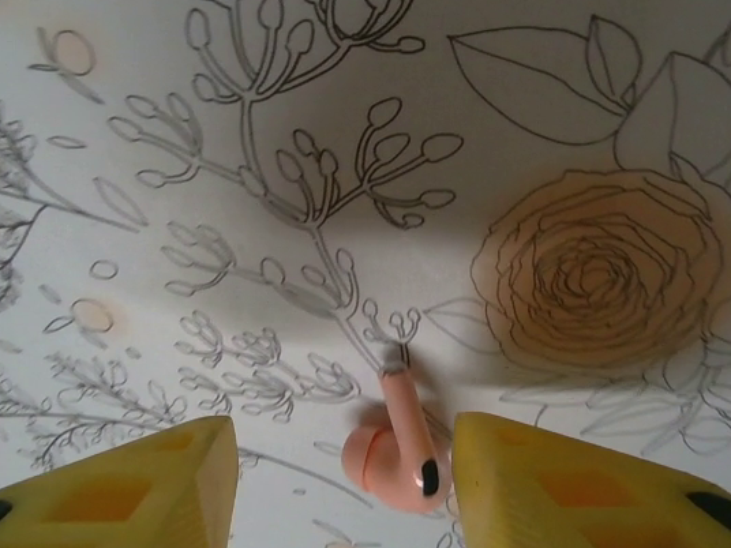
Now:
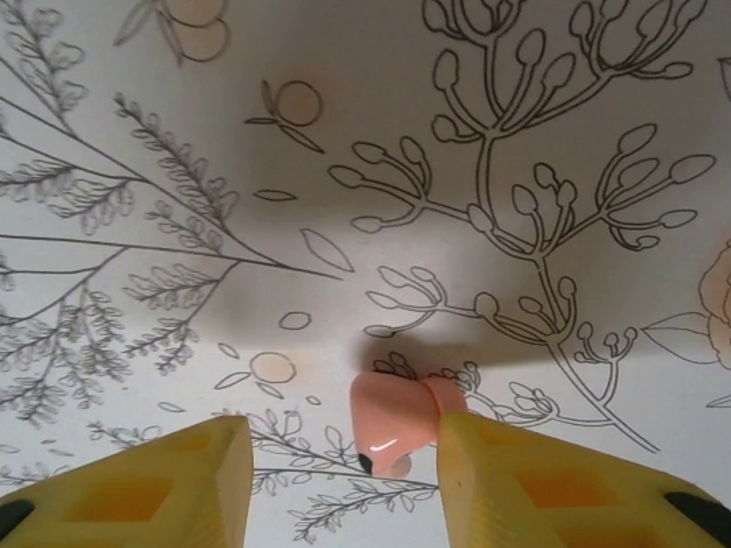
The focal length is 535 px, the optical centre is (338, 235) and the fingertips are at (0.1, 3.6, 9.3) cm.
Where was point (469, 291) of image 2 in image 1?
[255, 255]
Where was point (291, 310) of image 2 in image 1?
[98, 258]
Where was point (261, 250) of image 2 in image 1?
[63, 195]
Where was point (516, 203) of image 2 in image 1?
[282, 169]
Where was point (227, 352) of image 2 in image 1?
[48, 296]
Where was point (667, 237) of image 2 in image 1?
[431, 217]
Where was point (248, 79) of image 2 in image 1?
[26, 25]
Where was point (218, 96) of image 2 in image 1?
[2, 39]
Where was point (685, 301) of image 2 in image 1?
[460, 287]
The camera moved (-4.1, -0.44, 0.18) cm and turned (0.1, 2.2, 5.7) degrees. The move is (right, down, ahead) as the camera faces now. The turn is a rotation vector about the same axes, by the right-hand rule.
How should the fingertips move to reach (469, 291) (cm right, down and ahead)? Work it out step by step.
Match in image 1: (255, 255)
Lens distortion: small
Without the rotation = (255, 255) rotated by (-0.1, -2.2, -5.7) degrees = (236, 265)
Disparity in x = 236 - 469 = -233 px
Pixels from centre = 236 - 338 = -102 px
Depth = (focal length · move right - pixels from centre · move ahead) / disparity = (535 · (-4.1) - (-102) · 0.18) / (-233) = (-2193.5 - (-18.36)) / (-233) = -2175.14 / (-233) = 9.3 cm
Right of the camera = (x - centre x) · depth / focal length = (469 - 338) · 9.3 / 535 = 2.3 cm
Down from the camera = (y - centre y) · depth / focal length = (291 - 235) · 9.3 / 535 = 1.0 cm
From the fingertips = (right, down, depth) - fingertips = (2.3, 1.0, 9.3) - (0.1, 3.6, 9.3) = (2.2, -2.6, 0.0) cm
If I closed now, would that point be between the fingertips? no
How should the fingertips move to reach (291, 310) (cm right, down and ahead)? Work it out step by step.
Match in image 1: (98, 258)
Lens distortion: small
Without the rotation = (98, 258) rotated by (-0.1, -2.2, -5.7) degrees = (76, 285)
Disparity in x = 76 - 291 = -215 px
Pixels from centre = 76 - 338 = -262 px
Depth = (focal length · move right - pixels from centre · move ahead) / disparity = (535 · (-4.1) - (-262) · 0.18) / (-215) = (-2193.5 - (-47.16)) / (-215) = -2146.34 / (-215) = 10.0 cm
Right of the camera = (x - centre x) · depth / focal length = (291 - 338) · 10.0 / 535 = -0.9 cm
Down from the camera = (y - centre y) · depth / focal length = (310 - 235) · 10.0 / 535 = 1.4 cm
From the fingertips = (right, down, depth) - fingertips = (-0.9, 1.4, 10.0) - (0.1, 3.6, 9.3) = (-1.0, -2.2, 0.7) cm
If I closed now, would that point be between the fingertips? maybe
